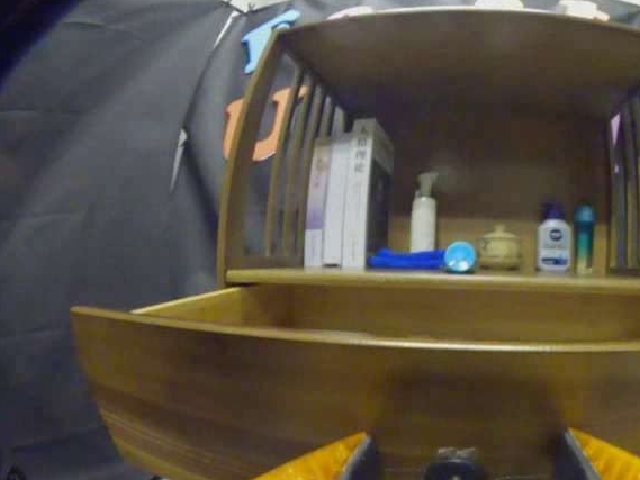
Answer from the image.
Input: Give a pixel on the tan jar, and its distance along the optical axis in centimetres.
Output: (499, 248), 53cm
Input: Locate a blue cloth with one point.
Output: (405, 259)
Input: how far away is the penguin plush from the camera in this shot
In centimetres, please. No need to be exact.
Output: not found
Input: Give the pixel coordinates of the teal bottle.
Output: (583, 236)
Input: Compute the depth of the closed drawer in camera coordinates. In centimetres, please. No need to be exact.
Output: closed drawer not found
